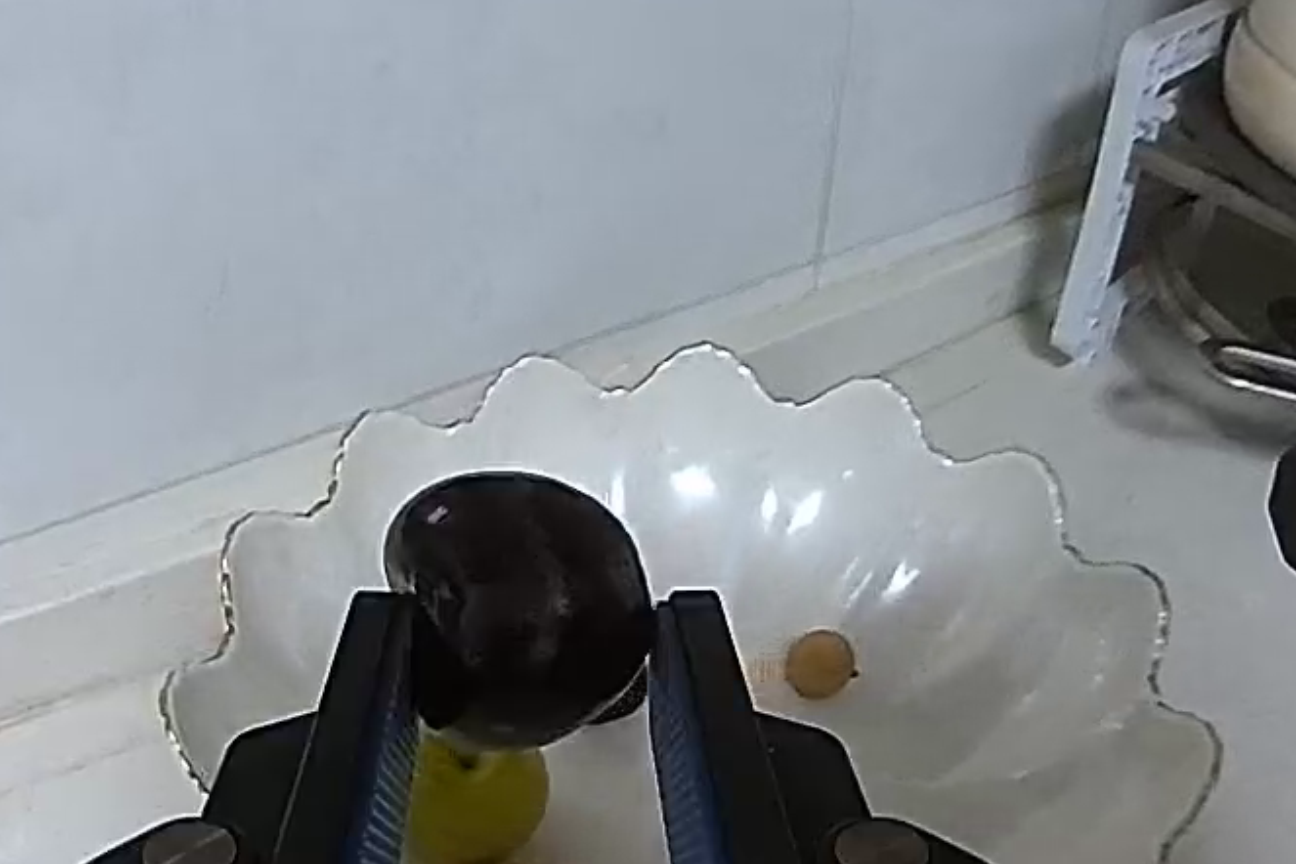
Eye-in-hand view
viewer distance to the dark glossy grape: 116 mm
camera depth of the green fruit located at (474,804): 300 mm
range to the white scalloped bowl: 341 mm
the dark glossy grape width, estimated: 24 mm
